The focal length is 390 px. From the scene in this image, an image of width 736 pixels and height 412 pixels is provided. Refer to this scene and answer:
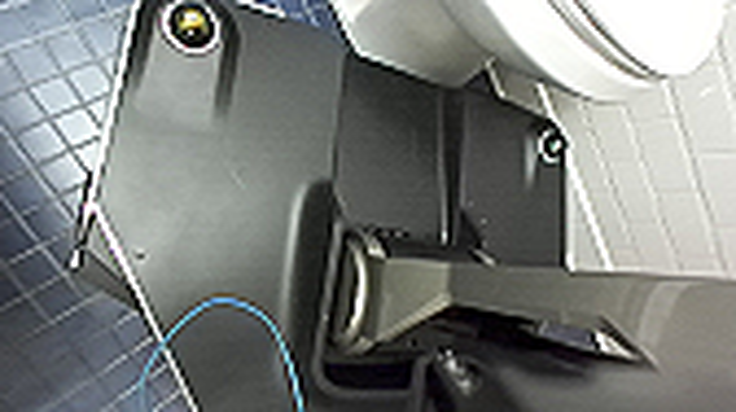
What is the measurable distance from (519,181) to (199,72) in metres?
0.462

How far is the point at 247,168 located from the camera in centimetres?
41.2

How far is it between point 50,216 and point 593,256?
116.2 cm

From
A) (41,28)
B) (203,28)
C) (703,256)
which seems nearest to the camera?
(203,28)

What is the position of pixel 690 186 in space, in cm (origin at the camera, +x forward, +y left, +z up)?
(75.2, -63.1, 5.9)

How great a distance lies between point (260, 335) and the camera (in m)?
0.397

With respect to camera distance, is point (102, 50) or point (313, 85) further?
point (102, 50)

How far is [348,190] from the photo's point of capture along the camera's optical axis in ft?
1.635

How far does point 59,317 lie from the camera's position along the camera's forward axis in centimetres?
59.0

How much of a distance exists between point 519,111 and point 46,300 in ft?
2.545

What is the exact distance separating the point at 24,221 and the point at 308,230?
0.465 m

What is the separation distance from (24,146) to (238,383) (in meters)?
0.499

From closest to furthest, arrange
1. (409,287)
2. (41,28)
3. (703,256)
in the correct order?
(409,287) → (41,28) → (703,256)

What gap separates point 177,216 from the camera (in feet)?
1.233

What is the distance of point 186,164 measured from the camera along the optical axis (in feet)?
1.265

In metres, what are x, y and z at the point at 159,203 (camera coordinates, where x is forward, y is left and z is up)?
(0.371, 0.192, 0.012)

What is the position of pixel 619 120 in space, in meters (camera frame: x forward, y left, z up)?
(0.805, -0.530, 0.199)

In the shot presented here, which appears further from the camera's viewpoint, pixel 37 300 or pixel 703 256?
pixel 703 256

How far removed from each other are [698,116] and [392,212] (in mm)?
592

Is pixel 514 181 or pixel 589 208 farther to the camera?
pixel 589 208

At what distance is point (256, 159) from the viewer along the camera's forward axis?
418 mm

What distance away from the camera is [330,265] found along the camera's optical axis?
39.8cm

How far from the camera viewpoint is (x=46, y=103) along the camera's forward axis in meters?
0.583
